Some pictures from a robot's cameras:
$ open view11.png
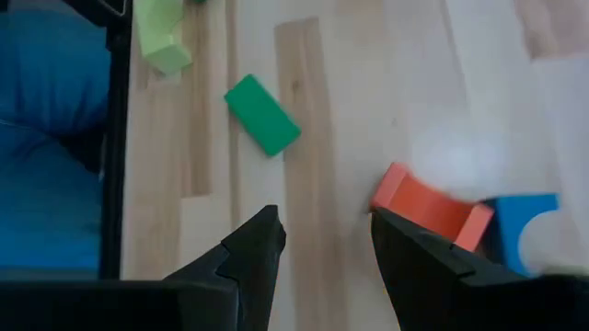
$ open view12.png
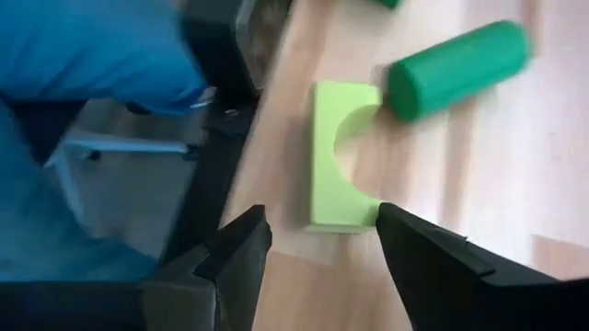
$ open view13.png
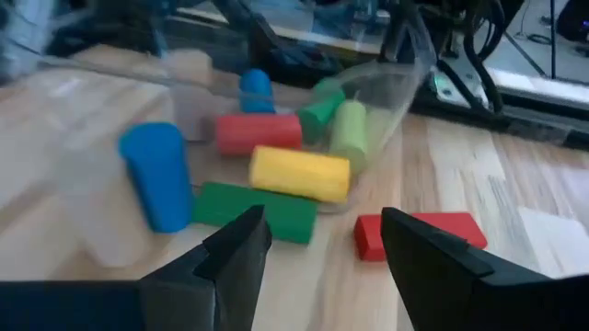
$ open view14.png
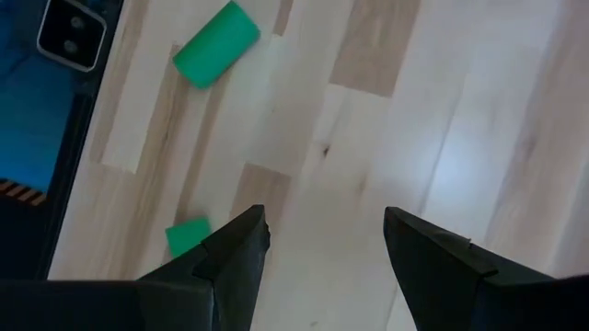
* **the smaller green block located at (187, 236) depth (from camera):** 21.9 cm.
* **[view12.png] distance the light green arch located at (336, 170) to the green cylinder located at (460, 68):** 7.5 cm.
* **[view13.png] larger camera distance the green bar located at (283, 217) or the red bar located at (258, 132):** The red bar.
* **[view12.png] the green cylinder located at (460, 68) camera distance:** 13.2 cm.
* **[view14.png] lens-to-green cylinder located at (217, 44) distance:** 20.7 cm.
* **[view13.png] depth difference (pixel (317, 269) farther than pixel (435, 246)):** 9.8 cm.
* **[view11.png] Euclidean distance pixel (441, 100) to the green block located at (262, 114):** 12.7 cm.
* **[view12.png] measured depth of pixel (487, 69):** 13.5 cm.
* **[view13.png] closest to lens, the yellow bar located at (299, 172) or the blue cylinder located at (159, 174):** The blue cylinder.
